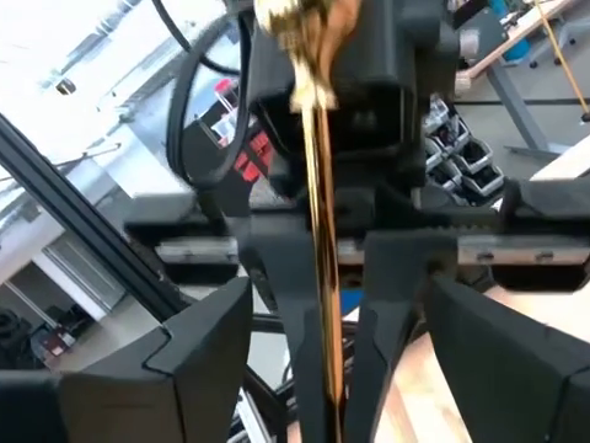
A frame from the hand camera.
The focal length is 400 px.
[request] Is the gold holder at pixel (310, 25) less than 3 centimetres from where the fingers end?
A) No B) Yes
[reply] A
